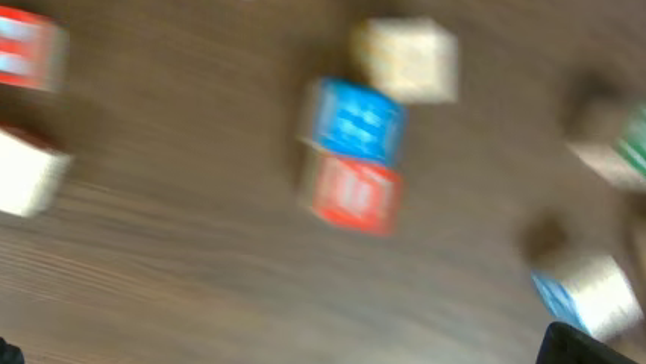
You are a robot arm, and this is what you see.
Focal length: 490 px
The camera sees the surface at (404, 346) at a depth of 28 cm.
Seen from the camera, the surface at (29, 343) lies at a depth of 8 cm.
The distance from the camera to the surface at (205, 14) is 23 cm.
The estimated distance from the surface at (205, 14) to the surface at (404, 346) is 20 cm.
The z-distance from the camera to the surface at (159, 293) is 24 cm.
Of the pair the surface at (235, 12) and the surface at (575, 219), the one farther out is the surface at (575, 219).
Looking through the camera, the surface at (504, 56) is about 27 cm away.
